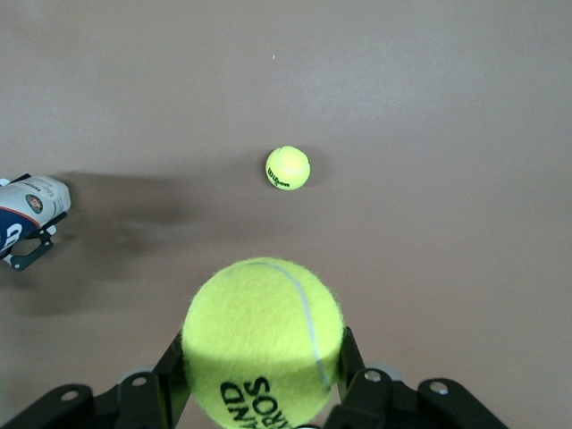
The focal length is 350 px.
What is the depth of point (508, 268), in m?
0.605
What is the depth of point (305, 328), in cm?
12.0
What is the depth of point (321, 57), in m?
0.526
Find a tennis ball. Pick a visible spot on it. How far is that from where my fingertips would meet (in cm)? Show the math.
Where the fingertips would meet: at (265, 341), depth: about 16.4 cm
Tennis ball: at (263, 332), depth: about 11.8 cm
Ahead = object depth - fingertip depth = 11.8 - 16.4 = -4.6 cm
Right of the fingertips: about 0.2 cm
Down from the fingertips: about -2.0 cm
Straight-line distance = sqrt(ahead^2 + right^2 + down^2) = sqrt((-4.6)^2 + 0.2^2 + (-2.0)^2) = 5.0 cm
